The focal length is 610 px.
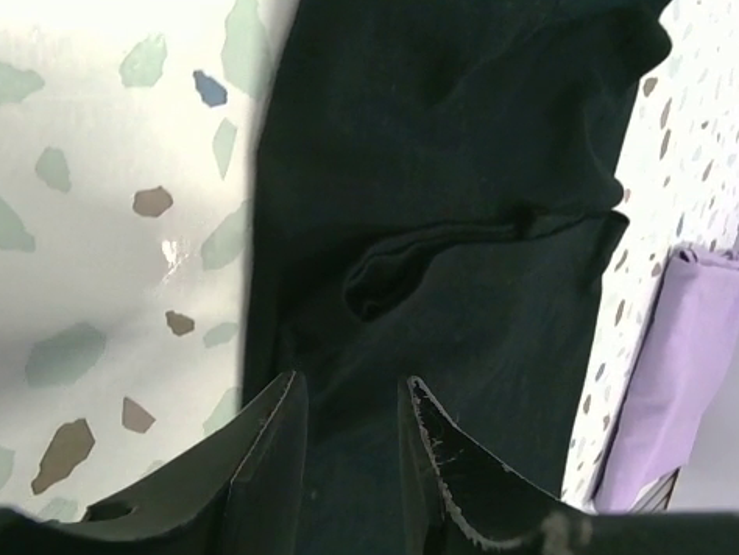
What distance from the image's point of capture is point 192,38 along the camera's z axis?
0.483ft

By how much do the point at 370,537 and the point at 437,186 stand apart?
142 mm

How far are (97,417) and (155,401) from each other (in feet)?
0.053

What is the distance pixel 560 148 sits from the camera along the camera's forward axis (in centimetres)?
25.3

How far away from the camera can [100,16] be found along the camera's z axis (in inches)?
5.17

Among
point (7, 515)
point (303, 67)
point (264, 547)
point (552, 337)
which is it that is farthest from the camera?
point (552, 337)

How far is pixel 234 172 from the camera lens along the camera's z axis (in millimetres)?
167

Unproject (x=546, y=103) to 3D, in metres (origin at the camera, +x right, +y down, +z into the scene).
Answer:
(0.071, -0.070, 0.243)

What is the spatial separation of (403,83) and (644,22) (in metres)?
0.147

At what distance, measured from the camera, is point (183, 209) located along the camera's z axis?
15.9cm

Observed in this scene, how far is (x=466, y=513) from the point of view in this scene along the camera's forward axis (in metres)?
0.068

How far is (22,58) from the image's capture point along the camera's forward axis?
12.3 cm

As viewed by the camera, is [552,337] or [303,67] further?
[552,337]

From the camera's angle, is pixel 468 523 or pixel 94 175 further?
pixel 94 175

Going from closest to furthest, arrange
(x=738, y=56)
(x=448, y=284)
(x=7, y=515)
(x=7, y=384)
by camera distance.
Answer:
(x=7, y=515) < (x=7, y=384) < (x=448, y=284) < (x=738, y=56)

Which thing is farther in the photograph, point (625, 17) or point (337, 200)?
point (625, 17)

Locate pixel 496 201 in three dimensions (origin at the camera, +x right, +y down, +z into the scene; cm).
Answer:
(5.1, -3.0, 24.1)

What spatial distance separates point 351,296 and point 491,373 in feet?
0.343

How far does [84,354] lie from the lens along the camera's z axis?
0.498 feet

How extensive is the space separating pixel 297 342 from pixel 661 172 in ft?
1.053

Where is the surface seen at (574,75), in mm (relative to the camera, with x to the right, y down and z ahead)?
(85, -83, 249)

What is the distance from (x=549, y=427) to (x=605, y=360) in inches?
4.48

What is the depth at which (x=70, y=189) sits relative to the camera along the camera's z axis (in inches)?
5.42
